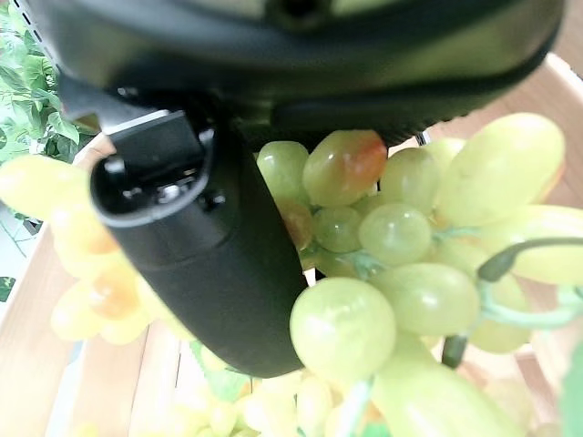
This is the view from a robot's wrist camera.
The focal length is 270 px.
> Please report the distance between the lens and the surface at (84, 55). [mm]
47
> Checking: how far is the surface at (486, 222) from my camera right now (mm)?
79
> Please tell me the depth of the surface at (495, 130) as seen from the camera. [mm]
71
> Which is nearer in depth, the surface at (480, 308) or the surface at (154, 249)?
surface at (154, 249)
